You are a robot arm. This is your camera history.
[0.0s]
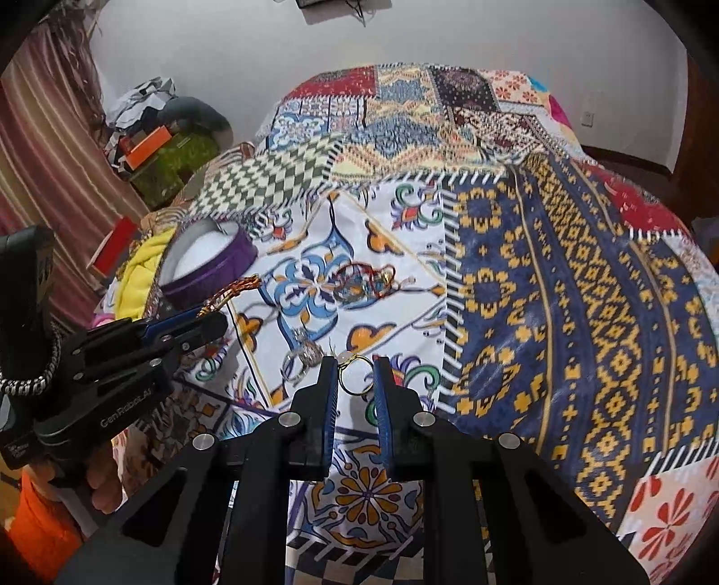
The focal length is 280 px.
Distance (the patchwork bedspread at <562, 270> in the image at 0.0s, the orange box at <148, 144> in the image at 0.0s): 165 centimetres
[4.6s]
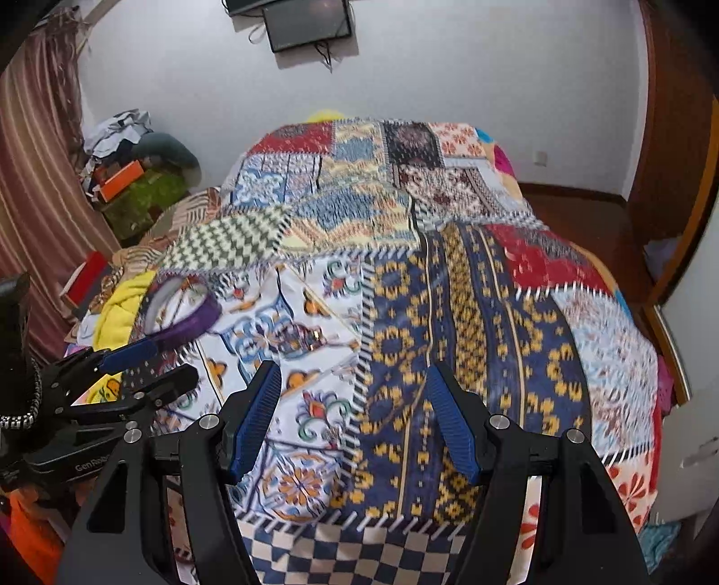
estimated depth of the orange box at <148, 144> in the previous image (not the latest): 97 centimetres
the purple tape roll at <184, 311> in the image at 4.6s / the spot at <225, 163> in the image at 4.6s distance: 155 centimetres
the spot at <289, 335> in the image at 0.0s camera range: 19 centimetres
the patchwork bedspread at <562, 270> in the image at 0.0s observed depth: 14 centimetres
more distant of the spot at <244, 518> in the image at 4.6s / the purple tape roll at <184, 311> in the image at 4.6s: the purple tape roll at <184, 311> in the image at 4.6s
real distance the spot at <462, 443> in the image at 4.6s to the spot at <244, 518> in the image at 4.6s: 18 centimetres
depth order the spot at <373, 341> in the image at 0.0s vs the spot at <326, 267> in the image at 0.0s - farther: the spot at <326, 267> in the image at 0.0s
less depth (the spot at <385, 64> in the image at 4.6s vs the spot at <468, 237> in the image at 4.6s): the spot at <468, 237> in the image at 4.6s
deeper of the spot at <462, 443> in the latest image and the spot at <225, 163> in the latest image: the spot at <225, 163> in the latest image
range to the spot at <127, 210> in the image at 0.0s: 121 centimetres
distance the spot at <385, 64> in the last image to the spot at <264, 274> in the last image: 133 centimetres
